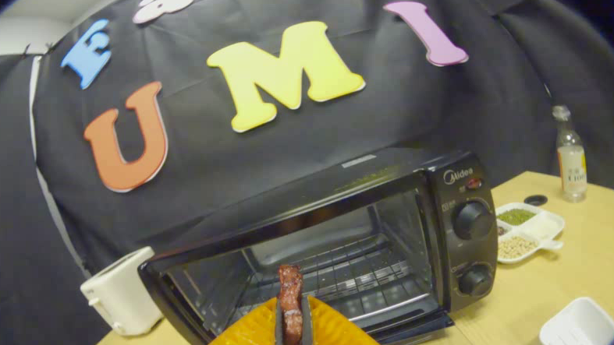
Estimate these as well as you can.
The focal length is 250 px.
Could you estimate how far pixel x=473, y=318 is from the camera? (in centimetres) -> 18.5 cm
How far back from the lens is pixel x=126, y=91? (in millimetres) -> 591 mm
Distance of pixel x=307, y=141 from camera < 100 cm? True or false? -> true
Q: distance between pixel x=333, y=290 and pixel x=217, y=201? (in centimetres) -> 40.1 cm
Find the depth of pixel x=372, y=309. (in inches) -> 9.0 in
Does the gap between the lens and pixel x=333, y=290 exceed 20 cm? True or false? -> true
